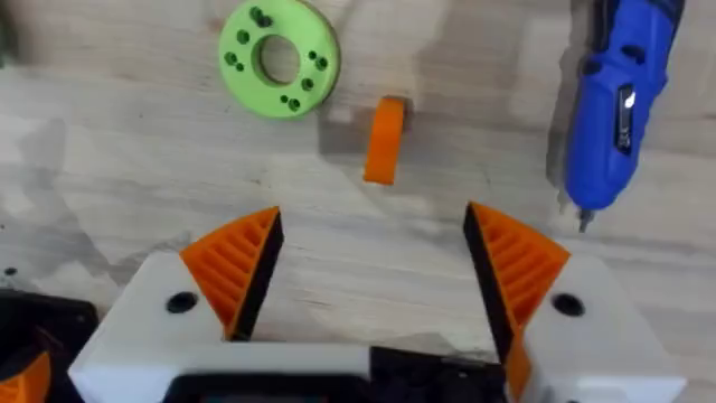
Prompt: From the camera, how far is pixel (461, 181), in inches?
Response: 13.8 inches

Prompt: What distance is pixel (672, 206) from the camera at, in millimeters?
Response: 341 millimeters

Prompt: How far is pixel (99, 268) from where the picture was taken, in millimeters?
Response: 423 millimeters

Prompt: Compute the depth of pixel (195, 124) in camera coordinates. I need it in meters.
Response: 0.352 meters

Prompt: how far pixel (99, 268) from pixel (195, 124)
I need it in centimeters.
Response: 20.1 centimeters

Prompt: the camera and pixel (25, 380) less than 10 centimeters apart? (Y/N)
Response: N

